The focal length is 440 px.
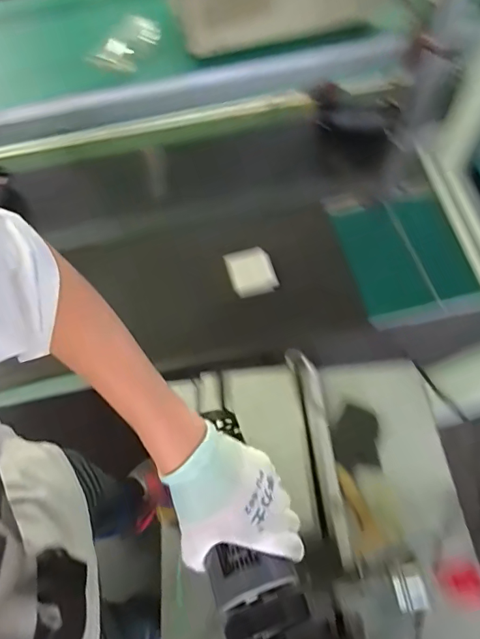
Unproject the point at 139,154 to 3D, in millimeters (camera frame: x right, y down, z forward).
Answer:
(-299, -494, 1239)

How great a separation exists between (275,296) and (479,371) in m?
0.405

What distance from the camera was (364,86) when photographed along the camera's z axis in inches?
49.52

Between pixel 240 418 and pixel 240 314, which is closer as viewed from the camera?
pixel 240 418

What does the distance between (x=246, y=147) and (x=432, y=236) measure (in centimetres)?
61.2

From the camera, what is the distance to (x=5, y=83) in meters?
0.706

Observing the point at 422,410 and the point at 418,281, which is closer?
the point at 422,410

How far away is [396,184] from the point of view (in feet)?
3.301

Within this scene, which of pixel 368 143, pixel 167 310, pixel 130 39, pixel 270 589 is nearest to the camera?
pixel 270 589

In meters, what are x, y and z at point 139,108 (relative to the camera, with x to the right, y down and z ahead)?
(-0.180, -0.379, 0.735)

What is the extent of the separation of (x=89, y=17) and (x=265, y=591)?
0.997 m

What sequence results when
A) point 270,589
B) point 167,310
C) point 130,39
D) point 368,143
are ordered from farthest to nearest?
point 368,143
point 167,310
point 130,39
point 270,589

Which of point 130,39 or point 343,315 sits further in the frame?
point 343,315

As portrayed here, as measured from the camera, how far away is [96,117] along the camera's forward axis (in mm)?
734

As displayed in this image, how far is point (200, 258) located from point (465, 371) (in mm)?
544

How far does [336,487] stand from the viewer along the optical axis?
0.735m

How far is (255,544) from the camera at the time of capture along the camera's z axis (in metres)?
0.426

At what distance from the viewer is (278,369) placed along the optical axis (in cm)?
83.0

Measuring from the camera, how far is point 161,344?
36.48 inches

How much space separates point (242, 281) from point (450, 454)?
1.719 ft

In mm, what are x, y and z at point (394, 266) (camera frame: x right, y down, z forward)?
(328, -118, 941)

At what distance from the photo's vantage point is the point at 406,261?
36.83 inches

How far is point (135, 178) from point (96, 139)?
155 millimetres
